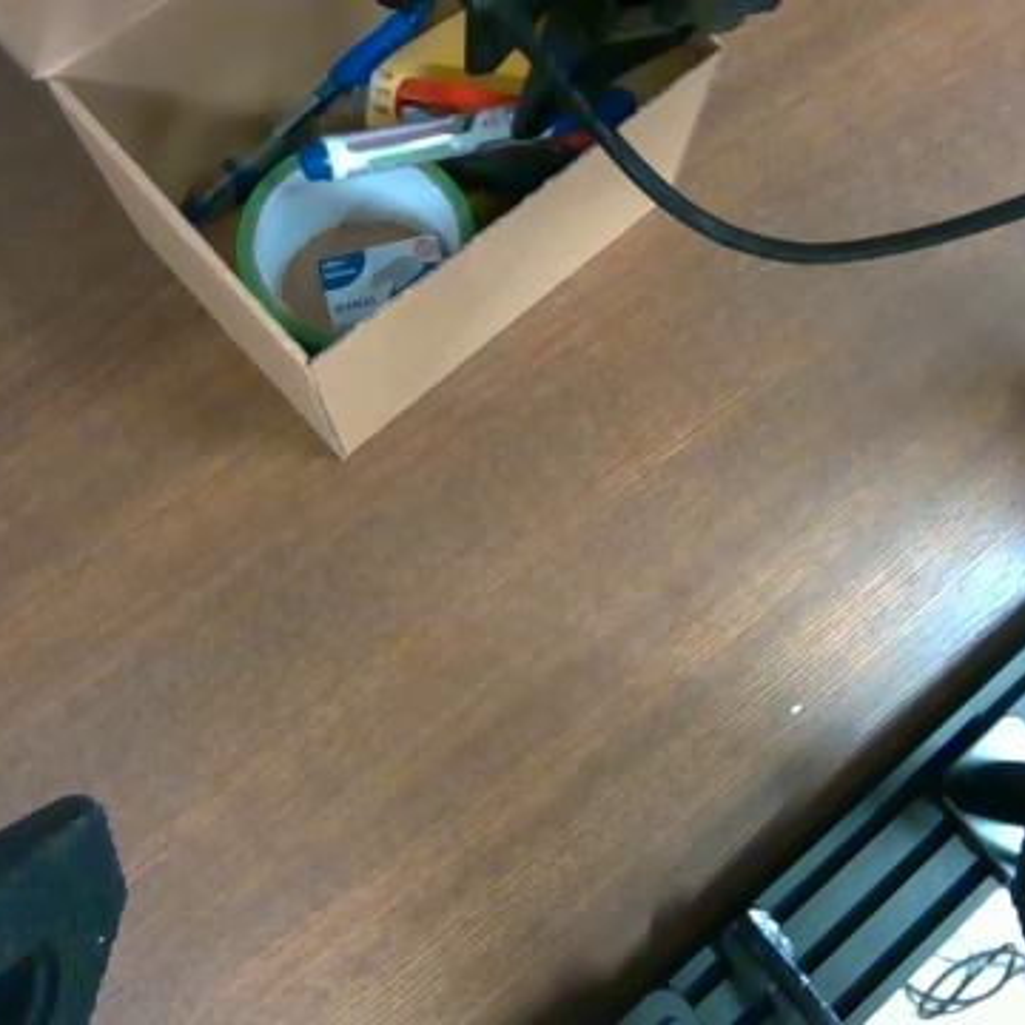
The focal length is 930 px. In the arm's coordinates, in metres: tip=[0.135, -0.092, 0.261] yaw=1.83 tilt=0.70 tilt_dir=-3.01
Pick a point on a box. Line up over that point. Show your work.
Box: at (169, 72)
Spot straight below the gripper: (498, 765)
Gap right in the image ≈ -0.129 m
Gap up in the image ≈ 0.242 m
Image right, in the arm's axes = (cos(yaw), sin(yaw)) = (cos(1.83), sin(1.83)) = (-0.256, 0.967)
Image up, in the arm's axes = (-sin(yaw), cos(yaw)) = (-0.967, -0.256)
Move = gap right × image right + gap up × image up = -0.129 × (-0.256, 0.967) + 0.242 × (-0.967, -0.256) = (-0.201, -0.187) m
New position = tip + move = (0.135, -0.092) + (-0.201, -0.187) = (-0.066, -0.279) m
Length of the move = √((-0.201)² + (-0.187)²) = 0.275 m
Lined up already (within 0.02 m)? 0.275 ≥ 0.02, so no
